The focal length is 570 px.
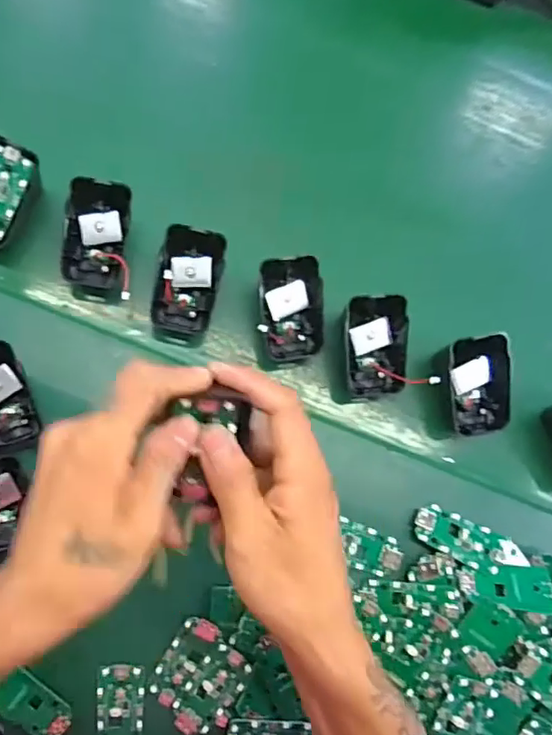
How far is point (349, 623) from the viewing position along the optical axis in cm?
27.1

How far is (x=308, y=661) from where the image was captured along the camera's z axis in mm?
262

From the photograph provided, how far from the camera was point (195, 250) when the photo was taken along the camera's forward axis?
0.407 m

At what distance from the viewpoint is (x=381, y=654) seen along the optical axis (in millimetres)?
381

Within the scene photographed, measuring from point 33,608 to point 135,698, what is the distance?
18.1cm

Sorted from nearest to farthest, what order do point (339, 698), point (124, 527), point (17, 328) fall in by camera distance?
point (124, 527) → point (339, 698) → point (17, 328)

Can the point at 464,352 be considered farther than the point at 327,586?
Yes

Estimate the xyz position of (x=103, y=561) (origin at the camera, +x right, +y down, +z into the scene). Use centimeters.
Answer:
(-7.5, 8.5, 23.3)

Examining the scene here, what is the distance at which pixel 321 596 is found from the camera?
10.23 inches

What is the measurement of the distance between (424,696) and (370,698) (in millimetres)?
142

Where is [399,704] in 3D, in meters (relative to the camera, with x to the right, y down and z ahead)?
(0.061, 0.168, 0.275)

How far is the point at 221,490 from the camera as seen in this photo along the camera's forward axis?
0.276 meters

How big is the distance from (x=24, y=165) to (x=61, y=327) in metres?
0.111

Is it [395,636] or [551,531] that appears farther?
[551,531]

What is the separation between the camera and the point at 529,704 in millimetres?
384

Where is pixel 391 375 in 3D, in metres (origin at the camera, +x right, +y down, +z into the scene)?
(0.079, 0.009, 0.428)

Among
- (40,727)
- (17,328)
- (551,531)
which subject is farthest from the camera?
(551,531)

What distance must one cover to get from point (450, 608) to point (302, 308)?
0.755ft

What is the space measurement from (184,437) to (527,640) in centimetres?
28.7

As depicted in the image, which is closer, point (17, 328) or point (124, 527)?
point (124, 527)

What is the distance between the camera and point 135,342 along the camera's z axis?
0.421 metres

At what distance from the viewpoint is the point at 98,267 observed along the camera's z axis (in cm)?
41.3

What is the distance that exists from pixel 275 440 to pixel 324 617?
0.086 meters
